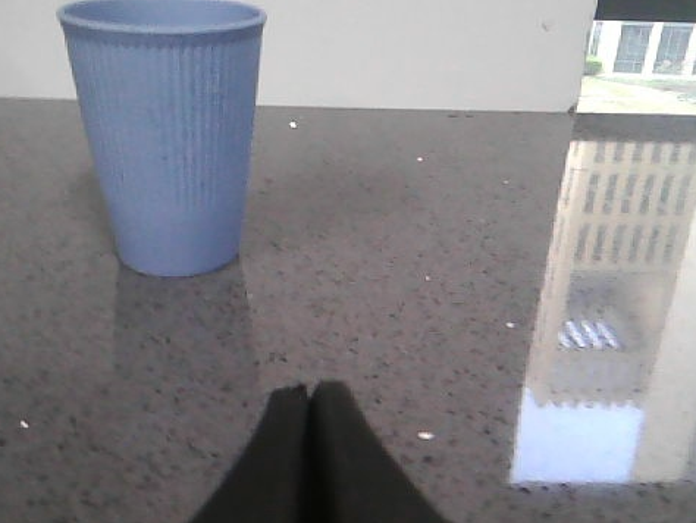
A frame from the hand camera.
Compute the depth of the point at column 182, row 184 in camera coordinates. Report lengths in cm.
Its depth is about 29cm.

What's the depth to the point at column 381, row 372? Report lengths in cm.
About 26cm.

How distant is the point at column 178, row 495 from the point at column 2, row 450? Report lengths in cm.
Somewhere around 6cm.

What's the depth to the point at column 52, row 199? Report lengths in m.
Around 0.38m.

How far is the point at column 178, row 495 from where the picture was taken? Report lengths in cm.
That's 20cm.

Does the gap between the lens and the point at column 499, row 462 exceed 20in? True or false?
false

